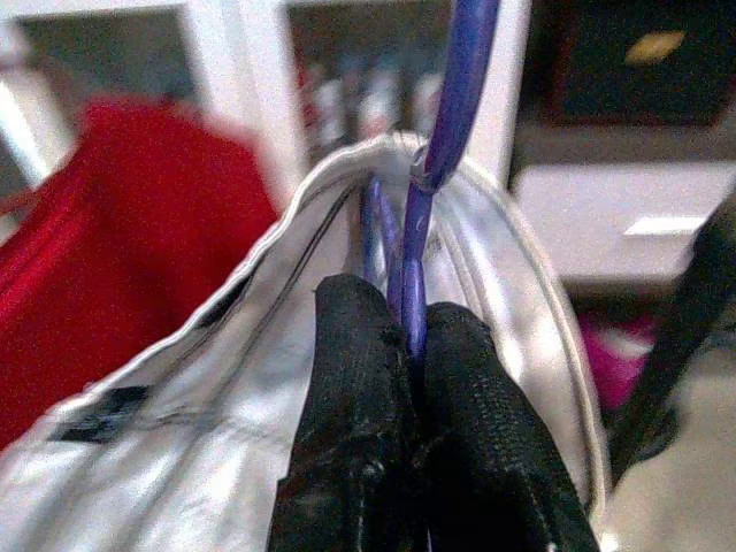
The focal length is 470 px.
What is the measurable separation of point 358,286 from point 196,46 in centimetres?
64.2

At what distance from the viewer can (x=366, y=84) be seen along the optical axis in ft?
2.35

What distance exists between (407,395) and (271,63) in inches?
25.13

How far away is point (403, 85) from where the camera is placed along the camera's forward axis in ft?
2.33

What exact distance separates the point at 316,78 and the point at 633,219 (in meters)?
0.54

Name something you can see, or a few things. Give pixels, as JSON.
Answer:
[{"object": "blue hanger", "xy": [443, 128]}]

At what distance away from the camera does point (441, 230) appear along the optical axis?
14.5cm

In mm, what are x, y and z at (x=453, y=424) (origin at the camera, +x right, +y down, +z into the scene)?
(11, 20, 61)

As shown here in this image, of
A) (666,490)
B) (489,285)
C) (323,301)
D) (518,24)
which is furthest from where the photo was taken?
(666,490)

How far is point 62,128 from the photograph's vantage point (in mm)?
693

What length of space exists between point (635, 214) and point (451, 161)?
30.33 inches

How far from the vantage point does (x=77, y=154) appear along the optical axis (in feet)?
0.82

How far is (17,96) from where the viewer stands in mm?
655

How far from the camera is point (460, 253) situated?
147mm

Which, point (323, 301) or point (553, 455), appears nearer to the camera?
point (553, 455)

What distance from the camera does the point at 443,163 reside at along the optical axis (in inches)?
2.80

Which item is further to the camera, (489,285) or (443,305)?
(489,285)

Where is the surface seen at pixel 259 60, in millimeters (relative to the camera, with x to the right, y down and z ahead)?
(-146, -279, 611)
